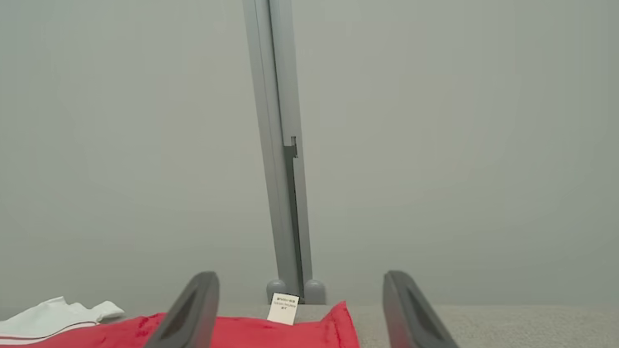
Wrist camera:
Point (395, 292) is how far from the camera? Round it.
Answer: 0.09 m
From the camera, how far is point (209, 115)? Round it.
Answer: 0.69 m
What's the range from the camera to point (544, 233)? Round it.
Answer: 0.65 m
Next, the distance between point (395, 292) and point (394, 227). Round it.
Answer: 0.61 m
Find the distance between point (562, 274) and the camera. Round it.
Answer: 0.66 m
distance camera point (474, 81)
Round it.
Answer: 0.63 m
